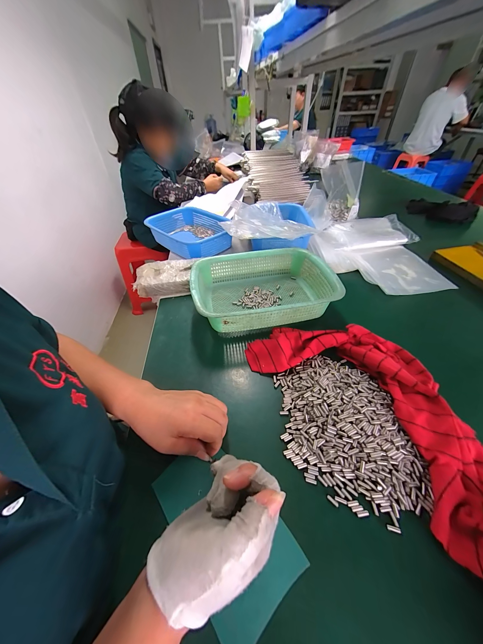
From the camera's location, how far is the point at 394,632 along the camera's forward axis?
199mm

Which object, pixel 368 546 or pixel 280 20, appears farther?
pixel 280 20

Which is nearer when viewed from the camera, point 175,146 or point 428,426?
point 428,426

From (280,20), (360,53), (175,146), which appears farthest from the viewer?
(175,146)

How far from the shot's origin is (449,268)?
606 mm

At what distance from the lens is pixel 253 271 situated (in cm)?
57.8

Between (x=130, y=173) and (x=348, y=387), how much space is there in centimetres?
123.8

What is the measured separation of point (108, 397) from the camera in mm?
293

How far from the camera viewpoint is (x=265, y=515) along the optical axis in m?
0.159

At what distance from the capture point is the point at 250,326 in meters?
0.447

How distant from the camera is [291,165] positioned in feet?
3.468

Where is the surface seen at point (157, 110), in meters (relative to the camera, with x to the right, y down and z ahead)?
(-0.338, -0.847, 0.896)

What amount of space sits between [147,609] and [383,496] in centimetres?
25.5

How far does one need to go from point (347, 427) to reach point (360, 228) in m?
0.678

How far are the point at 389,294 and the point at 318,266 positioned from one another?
19.1cm

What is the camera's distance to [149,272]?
0.585 m

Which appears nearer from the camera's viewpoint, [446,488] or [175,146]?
[446,488]

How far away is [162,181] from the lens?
103.3 cm

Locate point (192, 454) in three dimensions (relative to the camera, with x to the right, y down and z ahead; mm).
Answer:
(-64, 174, 293)

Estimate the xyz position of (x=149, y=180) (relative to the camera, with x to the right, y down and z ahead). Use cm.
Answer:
(-42.3, -65.1, 103.0)

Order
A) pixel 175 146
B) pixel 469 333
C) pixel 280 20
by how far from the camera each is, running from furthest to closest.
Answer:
pixel 175 146
pixel 280 20
pixel 469 333

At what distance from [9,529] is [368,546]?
1.037 feet

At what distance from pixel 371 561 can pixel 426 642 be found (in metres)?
0.056
